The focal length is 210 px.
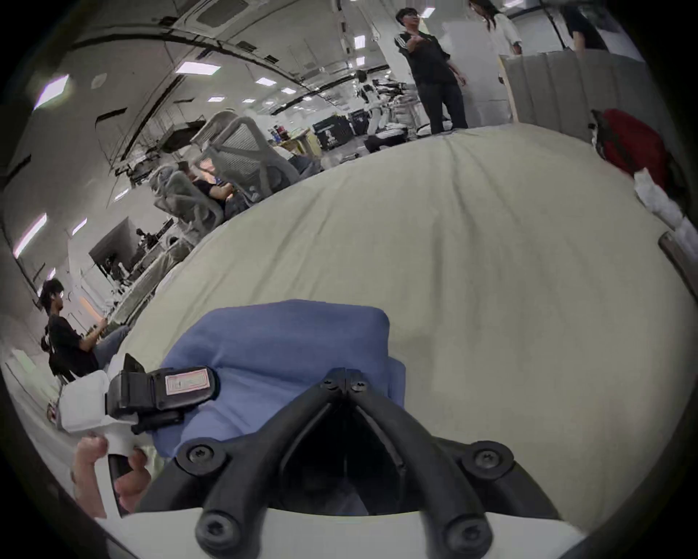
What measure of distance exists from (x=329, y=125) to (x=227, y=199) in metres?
6.767

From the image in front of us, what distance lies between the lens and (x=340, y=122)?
19.742 feet

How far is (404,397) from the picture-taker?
12.2 centimetres

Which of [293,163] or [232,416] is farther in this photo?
[293,163]

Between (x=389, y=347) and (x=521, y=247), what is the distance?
6.79 inches

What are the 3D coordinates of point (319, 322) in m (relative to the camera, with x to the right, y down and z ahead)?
(-0.021, 0.031, 0.147)

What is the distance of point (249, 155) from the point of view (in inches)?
35.67

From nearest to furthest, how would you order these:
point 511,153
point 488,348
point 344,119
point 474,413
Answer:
point 474,413, point 488,348, point 511,153, point 344,119

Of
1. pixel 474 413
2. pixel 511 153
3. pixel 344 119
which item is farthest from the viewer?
pixel 344 119

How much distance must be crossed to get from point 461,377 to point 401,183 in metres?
0.388

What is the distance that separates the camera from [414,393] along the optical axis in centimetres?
12.2

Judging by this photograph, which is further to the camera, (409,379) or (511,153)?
(511,153)

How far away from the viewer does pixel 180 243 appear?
1.645 metres

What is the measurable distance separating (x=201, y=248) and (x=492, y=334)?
3.754 ft

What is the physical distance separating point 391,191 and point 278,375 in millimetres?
374

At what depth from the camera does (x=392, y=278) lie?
0.210 meters

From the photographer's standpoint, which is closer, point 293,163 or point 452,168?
point 452,168

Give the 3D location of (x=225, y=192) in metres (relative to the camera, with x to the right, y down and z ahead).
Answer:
(-0.994, -0.698, 1.376)

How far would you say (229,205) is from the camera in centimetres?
144.8

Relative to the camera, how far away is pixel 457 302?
6.26 inches

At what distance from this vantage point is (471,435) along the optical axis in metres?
0.086

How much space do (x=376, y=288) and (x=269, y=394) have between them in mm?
139

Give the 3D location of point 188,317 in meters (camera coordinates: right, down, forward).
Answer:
(-0.334, 0.080, 0.344)
